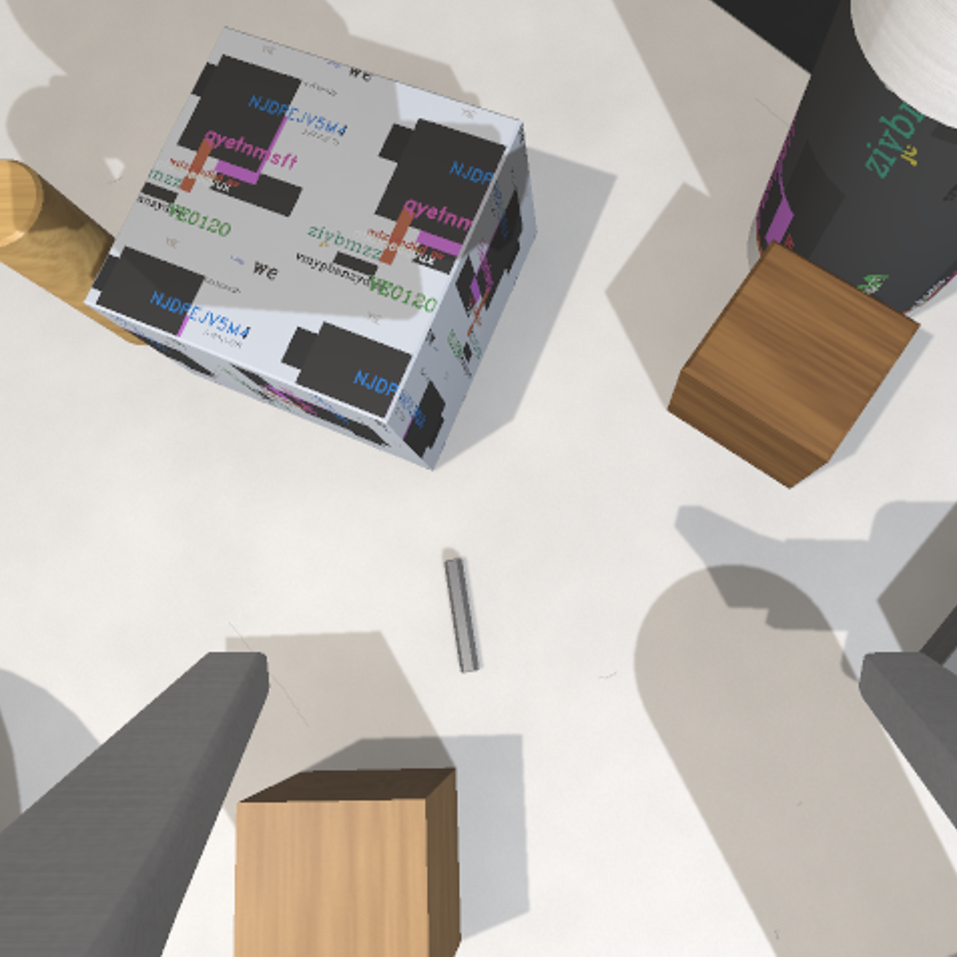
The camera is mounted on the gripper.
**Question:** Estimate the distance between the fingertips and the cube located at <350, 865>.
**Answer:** about 13.6cm

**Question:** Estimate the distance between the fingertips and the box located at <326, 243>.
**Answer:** about 15.7cm

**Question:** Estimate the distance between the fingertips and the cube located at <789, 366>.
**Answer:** about 14.9cm

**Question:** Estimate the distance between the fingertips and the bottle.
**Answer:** about 13.5cm

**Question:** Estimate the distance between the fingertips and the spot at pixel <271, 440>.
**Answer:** about 20.3cm

